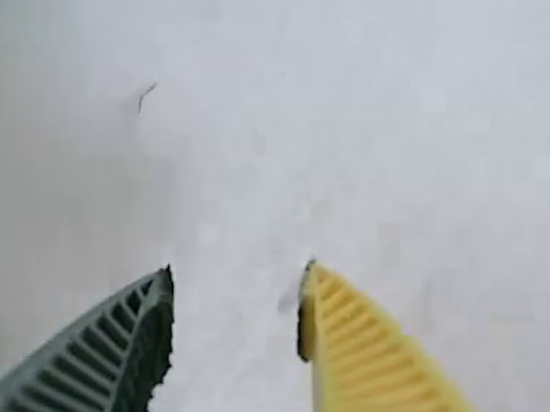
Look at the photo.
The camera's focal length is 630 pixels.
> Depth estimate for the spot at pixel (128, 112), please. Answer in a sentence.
From the lens, the spot at pixel (128, 112) is about 8.9 inches away.
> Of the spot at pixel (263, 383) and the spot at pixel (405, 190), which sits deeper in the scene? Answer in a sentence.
Comparing the spot at pixel (405, 190) and the spot at pixel (263, 383), the more distant object is the spot at pixel (405, 190).
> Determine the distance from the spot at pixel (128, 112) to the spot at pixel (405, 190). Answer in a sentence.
The actual distance between the spot at pixel (128, 112) and the spot at pixel (405, 190) is close to 4.2 inches.
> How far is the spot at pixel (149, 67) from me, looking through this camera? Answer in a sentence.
In camera coordinates, the spot at pixel (149, 67) has a depth of 9.2 inches.
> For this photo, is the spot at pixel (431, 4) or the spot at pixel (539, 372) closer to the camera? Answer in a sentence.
In the depth comparison of the spot at pixel (431, 4) and the spot at pixel (539, 372), the closer one is the spot at pixel (539, 372).
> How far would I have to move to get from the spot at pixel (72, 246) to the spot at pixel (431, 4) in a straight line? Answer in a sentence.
Going straight from the spot at pixel (72, 246) to the spot at pixel (431, 4) covers 7.0 inches.
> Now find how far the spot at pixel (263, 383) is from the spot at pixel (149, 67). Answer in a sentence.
In the real scene, the spot at pixel (149, 67) and the spot at pixel (263, 383) are separated by 4.7 inches, point to point.
